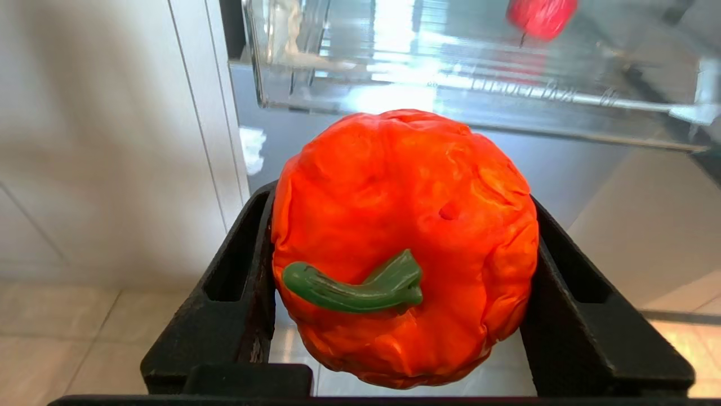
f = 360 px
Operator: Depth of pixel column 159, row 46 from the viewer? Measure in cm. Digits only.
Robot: 54.1
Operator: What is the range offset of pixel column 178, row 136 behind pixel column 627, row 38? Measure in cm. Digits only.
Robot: 21.1
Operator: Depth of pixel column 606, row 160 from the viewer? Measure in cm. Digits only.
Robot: 57.9
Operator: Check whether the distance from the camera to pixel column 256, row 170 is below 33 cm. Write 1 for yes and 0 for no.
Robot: 0
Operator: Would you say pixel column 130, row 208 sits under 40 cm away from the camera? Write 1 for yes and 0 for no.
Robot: 0
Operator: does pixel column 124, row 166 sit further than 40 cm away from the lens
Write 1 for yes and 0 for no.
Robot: 1
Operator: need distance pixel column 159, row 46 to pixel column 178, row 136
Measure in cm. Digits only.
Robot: 16.6
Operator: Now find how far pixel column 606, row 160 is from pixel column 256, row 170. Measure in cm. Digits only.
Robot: 56.6
